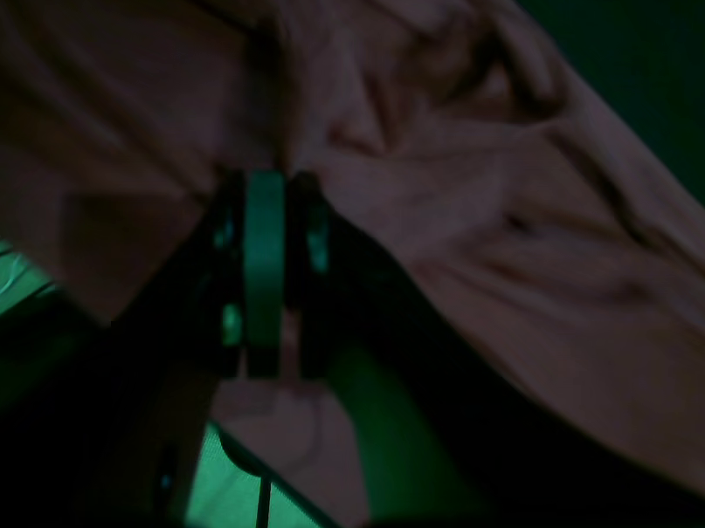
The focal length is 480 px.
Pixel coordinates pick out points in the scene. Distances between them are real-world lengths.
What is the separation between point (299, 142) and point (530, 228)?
0.328ft

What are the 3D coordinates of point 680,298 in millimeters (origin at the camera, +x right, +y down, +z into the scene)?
(130, 14, 214)

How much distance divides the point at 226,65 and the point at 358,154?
6.4 cm

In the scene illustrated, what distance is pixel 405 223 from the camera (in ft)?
0.642

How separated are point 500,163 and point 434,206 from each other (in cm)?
3.2

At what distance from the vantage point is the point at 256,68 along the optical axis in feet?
0.607

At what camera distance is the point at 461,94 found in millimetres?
200

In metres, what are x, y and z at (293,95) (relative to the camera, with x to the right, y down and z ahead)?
(-0.024, -0.066, 0.184)

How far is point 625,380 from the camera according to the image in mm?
224

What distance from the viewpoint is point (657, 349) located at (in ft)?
0.721

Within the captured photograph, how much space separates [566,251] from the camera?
20.9cm

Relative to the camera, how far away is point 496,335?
8.47 inches

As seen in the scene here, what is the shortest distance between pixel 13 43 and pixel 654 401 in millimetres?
303

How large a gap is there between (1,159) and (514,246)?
21.5 cm

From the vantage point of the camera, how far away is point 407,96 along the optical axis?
0.196 metres

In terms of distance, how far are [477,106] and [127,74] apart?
0.463ft

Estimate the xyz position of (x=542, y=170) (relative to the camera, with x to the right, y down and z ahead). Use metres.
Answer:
(0.075, -0.038, 0.205)

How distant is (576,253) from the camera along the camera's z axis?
209 millimetres
